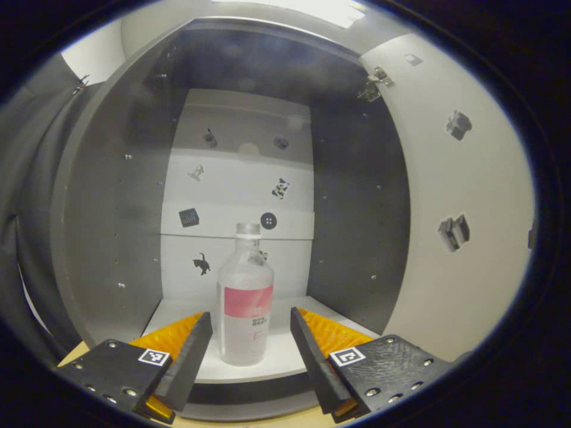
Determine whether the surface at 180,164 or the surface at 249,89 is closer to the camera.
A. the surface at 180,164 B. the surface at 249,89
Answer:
A
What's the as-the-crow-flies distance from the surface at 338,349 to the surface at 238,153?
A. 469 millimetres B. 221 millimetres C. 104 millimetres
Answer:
A
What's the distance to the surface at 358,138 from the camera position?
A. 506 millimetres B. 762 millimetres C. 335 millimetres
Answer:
C
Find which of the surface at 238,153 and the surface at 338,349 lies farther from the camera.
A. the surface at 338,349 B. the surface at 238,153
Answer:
B
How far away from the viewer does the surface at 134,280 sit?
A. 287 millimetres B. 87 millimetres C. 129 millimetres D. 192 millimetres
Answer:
D
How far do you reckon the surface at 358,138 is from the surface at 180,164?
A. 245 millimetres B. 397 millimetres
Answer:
B
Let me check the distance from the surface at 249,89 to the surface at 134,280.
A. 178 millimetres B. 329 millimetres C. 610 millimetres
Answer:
C
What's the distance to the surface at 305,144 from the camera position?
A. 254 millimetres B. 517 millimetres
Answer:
B
